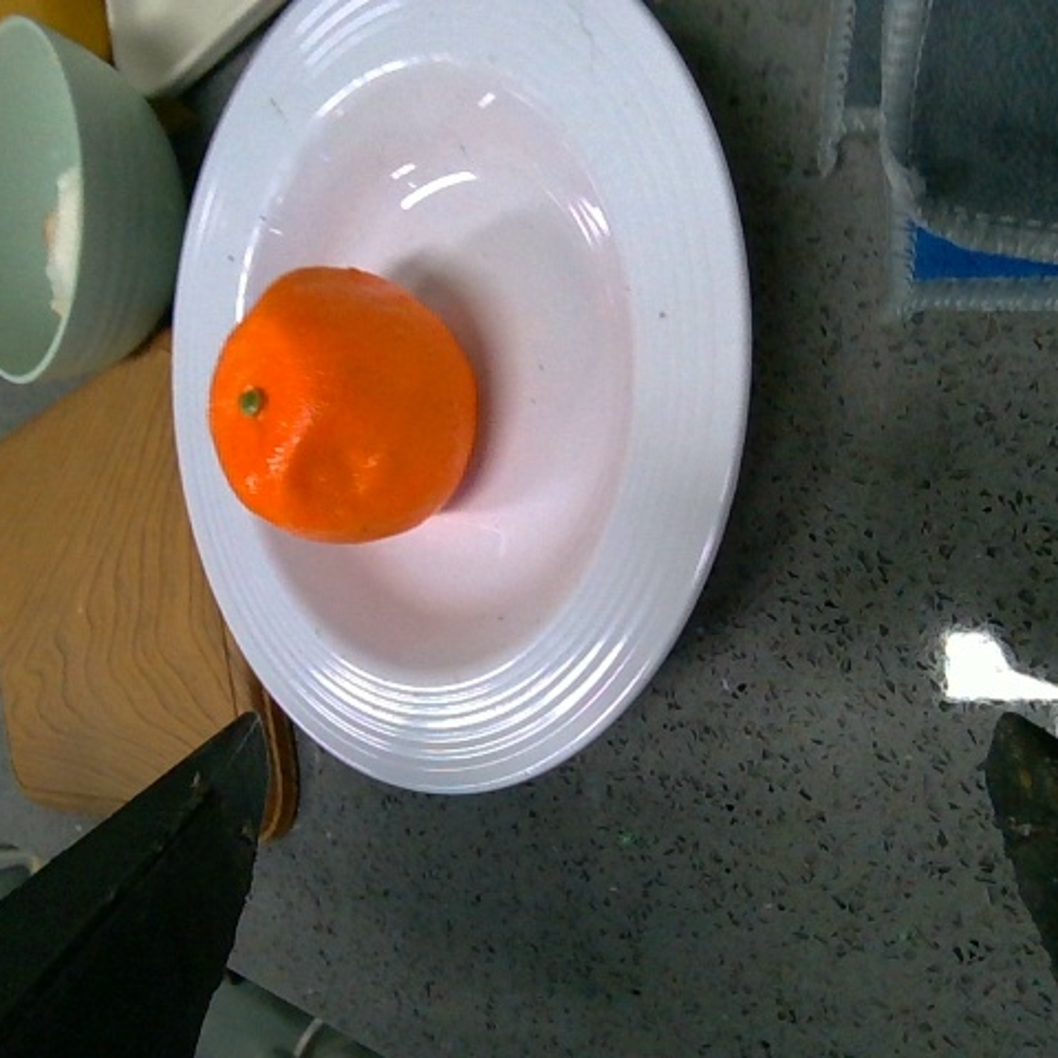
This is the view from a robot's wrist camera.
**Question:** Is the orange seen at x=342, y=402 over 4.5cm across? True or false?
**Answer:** True.

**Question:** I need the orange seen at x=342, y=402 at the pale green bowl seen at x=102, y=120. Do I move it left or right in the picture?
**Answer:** Left.

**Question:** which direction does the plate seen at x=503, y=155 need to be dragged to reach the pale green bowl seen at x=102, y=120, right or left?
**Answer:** Left.

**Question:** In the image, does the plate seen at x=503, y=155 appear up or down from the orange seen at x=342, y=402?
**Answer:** Up.

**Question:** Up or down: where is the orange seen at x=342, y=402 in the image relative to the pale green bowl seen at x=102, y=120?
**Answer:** Down.

